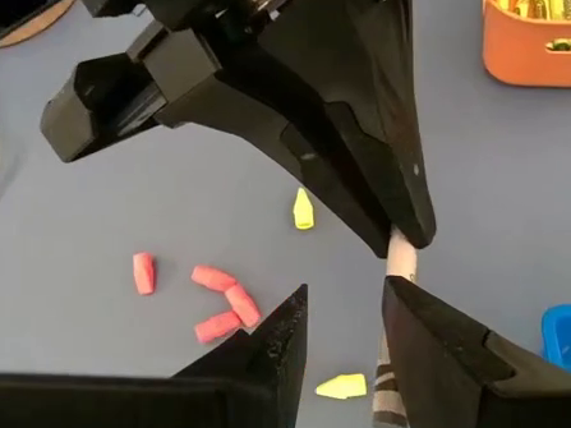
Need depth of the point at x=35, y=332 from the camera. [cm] I'd estimate 26.8 cm.
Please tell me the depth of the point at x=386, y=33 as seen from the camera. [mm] The point at x=386, y=33 sits about 99 mm away.
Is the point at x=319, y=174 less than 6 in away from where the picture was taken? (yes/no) Yes.
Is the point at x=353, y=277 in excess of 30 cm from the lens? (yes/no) No.
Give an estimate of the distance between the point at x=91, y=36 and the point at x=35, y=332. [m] Around 0.274 m.
